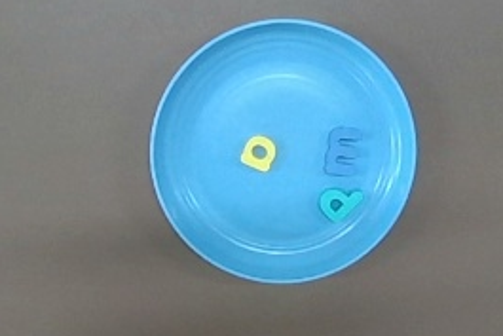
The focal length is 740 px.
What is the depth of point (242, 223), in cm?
57.3
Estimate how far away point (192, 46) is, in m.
0.548
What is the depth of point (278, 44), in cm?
53.6
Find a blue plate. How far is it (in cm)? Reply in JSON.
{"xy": [285, 147], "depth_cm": 56.1}
